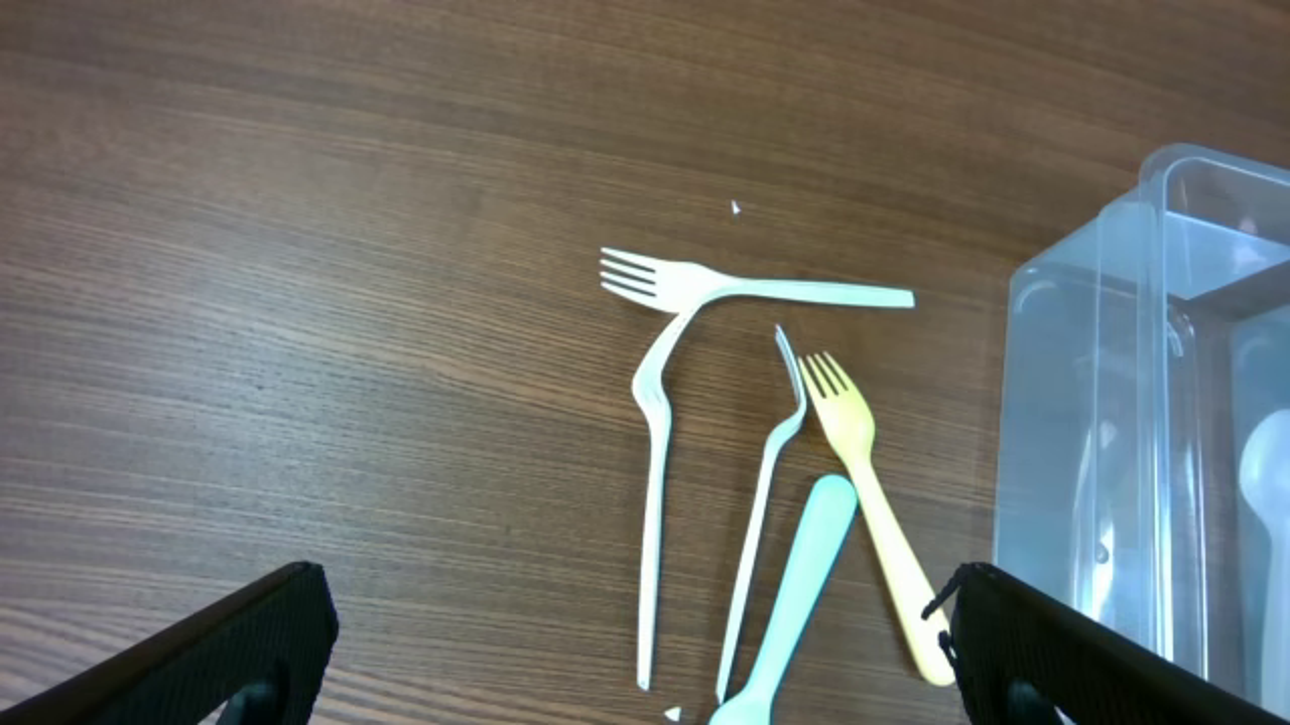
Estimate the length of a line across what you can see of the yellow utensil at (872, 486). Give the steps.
Actual span ~ 15.9 cm
Edge pixels: (821, 357), (950, 683)
Span in pixels = sqrt((950 - 821)**2 + (683 - 357)**2) = 351 px
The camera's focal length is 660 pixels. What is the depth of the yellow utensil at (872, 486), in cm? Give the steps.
Distance from the camera = focal length * actual span / span in pixels = 660 * 15.9 / 351 = 29.9 cm
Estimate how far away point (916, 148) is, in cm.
37.1
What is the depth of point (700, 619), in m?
0.286
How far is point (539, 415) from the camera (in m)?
0.300
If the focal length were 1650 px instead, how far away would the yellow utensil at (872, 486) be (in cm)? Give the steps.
Distance from the camera = focal length * actual span / span in pixels = 1650 * 15.9 / 351 = 74.7 cm
